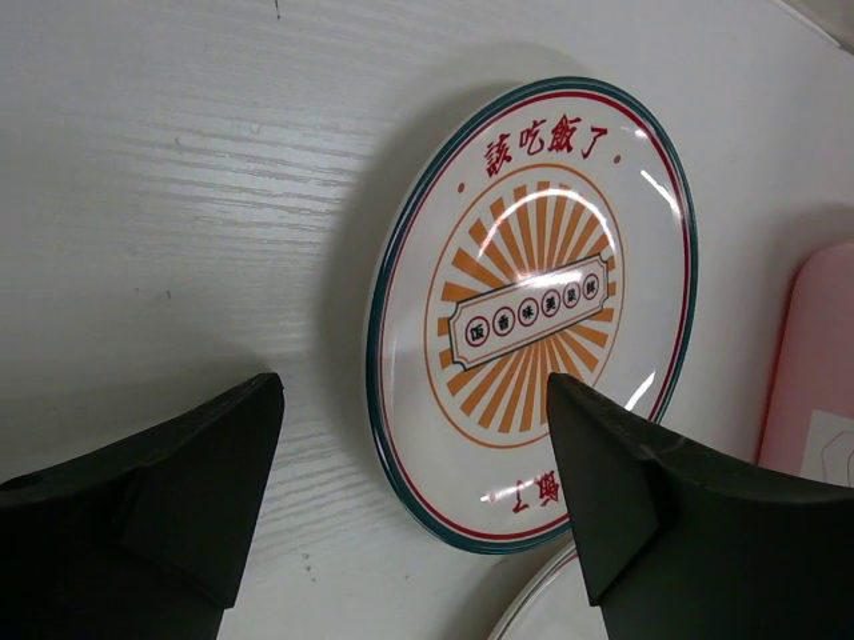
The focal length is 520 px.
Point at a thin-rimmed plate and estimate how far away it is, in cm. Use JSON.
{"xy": [538, 259], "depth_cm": 20.2}
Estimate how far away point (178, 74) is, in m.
0.120
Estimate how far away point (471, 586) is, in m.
0.220
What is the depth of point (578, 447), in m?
0.117
